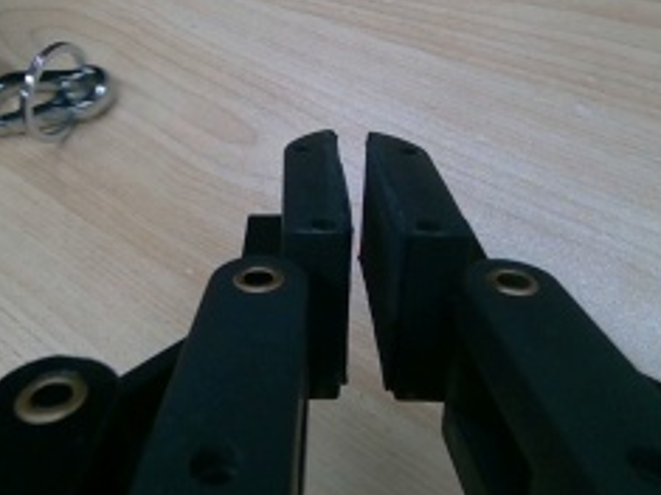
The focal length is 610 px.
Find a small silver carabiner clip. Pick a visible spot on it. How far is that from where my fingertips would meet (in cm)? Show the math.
Where the fingertips would meet: at (348, 198), depth ≈ 11.2 cm
Small silver carabiner clip: at (80, 91), depth ≈ 18.9 cm
Ahead = object depth - fingertip depth = 18.9 - 11.2 = 7.7 cm
Right of the fingertips ≈ -7.7 cm
Down from the fingertips ≈ -2.9 cm
Straight-line distance = sqrt(ahead^2 + right^2 + down^2) = sqrt(7.7^2 + (-7.7)^2 + (-2.9)^2) = 11.3 cm
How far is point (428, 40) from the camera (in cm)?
17.9
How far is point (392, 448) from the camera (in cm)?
12.3
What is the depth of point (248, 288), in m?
0.07
